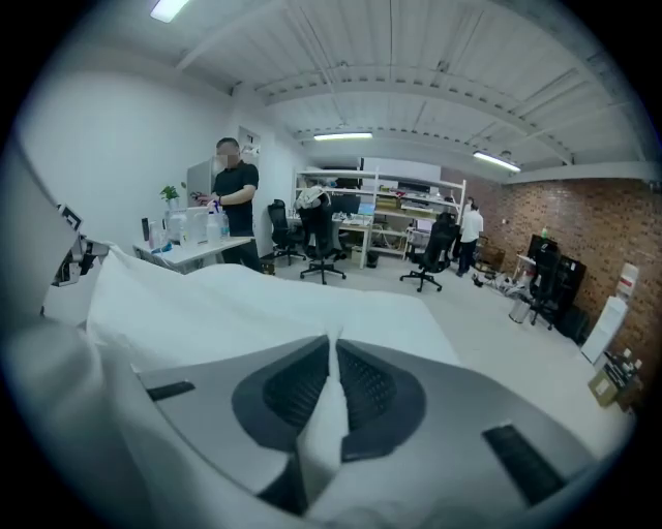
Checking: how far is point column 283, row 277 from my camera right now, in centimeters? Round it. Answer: 215 centimeters
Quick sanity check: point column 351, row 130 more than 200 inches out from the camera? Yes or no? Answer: no
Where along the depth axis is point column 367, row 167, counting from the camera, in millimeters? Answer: 4735 millimeters
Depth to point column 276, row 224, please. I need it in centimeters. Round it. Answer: 255 centimeters
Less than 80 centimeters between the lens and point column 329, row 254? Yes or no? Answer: no
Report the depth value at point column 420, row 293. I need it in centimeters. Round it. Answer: 193 centimeters
